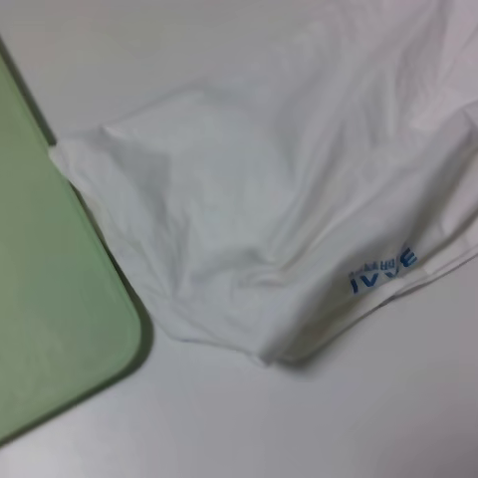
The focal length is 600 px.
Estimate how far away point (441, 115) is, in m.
0.459
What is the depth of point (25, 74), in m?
0.538
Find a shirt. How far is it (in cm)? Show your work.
Location: (284, 199)
Endpoints: (269, 46), (403, 295)
Size in pixels = sqrt((403 - 269)**2 + (295 - 46)**2) = 283 px
Actual size ~ 23.2 cm
Distance from the camera = focal length * actual size / size in pixels = 600 * 23.2 / 283 = 49.2 cm
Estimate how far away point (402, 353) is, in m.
0.424
